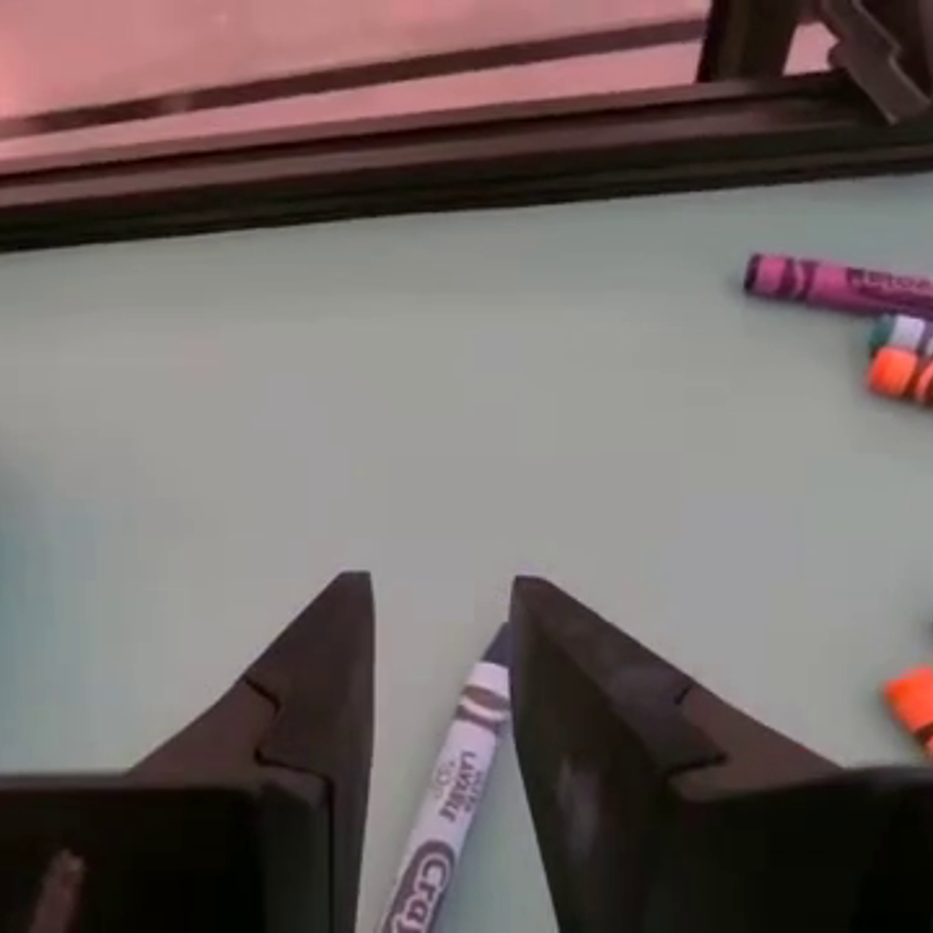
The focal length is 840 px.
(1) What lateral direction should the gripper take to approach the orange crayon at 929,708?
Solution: right
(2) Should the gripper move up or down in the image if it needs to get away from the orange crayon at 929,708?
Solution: up
